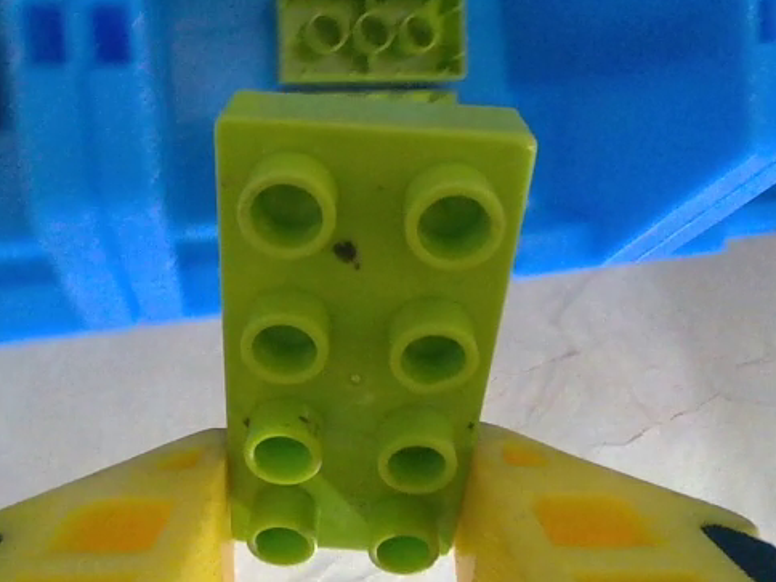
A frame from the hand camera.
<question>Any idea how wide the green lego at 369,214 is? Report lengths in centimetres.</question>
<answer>Around 3.1 cm, I'd say.</answer>
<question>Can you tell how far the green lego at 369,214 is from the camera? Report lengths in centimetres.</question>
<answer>6.5 cm, roughly.</answer>
